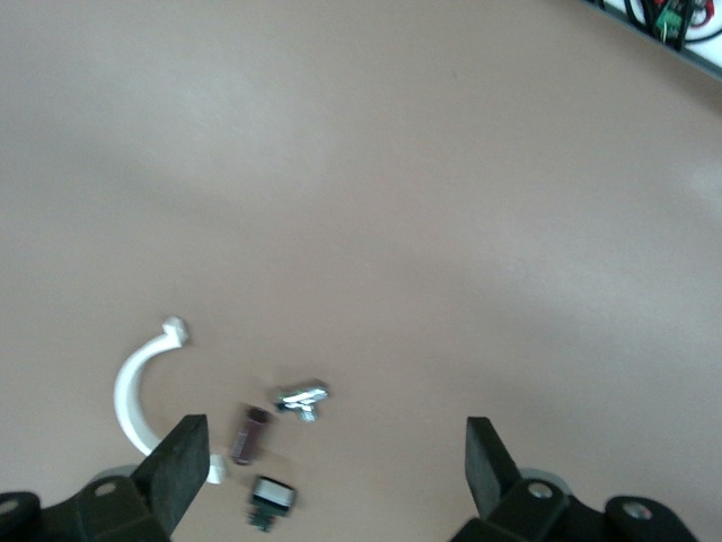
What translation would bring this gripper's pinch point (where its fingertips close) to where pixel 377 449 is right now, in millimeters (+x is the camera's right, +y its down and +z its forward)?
(26, 147, 360)

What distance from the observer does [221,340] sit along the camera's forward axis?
0.50 meters

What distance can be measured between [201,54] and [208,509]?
0.53m

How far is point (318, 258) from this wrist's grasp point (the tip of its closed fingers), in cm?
33.3

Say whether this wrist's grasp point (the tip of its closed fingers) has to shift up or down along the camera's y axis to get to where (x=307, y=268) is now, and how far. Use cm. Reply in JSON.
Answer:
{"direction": "up", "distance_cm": 7.1}

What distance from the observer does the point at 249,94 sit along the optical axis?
455 mm

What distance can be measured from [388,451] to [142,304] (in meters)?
0.34

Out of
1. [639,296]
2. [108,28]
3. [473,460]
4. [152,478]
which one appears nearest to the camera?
[152,478]

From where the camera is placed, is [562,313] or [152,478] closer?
[152,478]

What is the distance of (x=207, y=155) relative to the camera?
1.530 feet

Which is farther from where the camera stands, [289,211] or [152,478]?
[289,211]

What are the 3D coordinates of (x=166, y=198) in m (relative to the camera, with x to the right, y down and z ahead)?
(-0.216, -0.085, 0.475)

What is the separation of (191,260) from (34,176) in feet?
0.62

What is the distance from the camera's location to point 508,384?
1.667 ft

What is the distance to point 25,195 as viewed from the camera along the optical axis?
47.6 centimetres

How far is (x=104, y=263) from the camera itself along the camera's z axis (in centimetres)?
48.8

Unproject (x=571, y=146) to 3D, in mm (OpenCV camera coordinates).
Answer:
(219, -137, 461)

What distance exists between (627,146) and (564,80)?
0.10 meters

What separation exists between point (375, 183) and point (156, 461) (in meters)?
0.39

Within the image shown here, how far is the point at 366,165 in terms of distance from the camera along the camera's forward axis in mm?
466

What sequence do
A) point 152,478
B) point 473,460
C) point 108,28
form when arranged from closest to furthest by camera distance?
point 152,478, point 473,460, point 108,28

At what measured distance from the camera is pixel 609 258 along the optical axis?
0.48 metres

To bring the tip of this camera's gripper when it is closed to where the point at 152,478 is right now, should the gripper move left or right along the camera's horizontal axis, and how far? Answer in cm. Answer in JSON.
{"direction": "left", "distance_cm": 4.5}

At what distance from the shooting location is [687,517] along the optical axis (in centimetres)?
53.7

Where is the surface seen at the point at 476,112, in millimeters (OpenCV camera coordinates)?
(117, -171, 455)

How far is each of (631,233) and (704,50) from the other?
0.18 meters
